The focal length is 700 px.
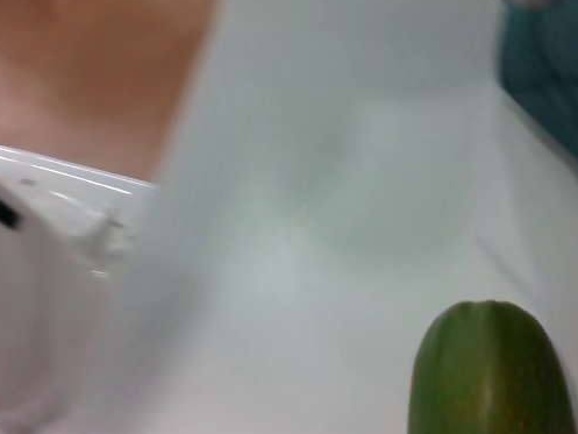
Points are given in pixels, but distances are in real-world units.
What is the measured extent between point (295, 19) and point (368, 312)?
0.322 ft

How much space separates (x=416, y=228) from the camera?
207 mm

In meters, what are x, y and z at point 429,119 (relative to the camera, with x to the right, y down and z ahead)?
(0.044, -0.030, 0.217)

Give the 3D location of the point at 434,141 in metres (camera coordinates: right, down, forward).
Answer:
(0.045, -0.023, 0.215)

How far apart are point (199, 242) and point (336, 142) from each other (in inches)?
2.04

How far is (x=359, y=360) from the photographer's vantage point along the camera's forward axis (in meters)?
0.20

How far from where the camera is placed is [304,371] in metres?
0.20

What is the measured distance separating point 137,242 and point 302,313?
0.06 metres

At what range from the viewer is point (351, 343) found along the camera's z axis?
7.83 inches

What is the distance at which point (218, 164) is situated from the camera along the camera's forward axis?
8.55 inches

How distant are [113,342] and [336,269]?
2.66 inches

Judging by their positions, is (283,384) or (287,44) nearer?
(283,384)

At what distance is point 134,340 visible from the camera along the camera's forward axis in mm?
205

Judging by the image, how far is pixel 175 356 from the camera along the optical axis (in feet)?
0.66

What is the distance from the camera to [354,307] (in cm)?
20.2

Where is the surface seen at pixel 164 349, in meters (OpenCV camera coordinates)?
(-0.036, 0.038, 0.203)

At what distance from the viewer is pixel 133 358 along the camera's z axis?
0.20 metres

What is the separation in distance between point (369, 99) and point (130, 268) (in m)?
0.09

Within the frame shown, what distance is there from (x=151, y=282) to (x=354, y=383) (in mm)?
66
